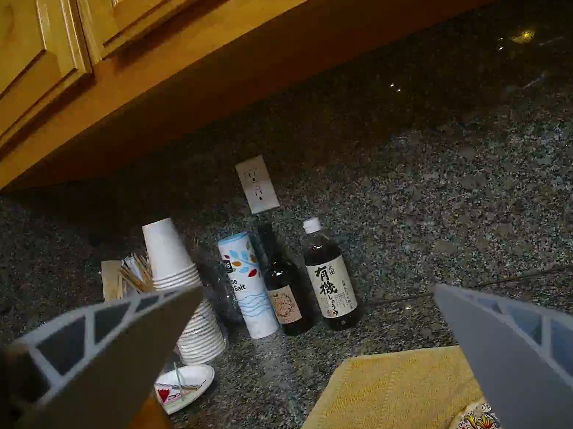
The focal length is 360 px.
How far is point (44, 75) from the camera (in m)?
0.496
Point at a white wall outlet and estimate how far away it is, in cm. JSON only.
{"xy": [253, 175], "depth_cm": 73.6}
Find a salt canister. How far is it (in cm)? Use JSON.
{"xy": [237, 256], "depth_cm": 70.2}
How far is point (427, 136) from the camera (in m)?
0.606
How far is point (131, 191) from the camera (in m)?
0.868
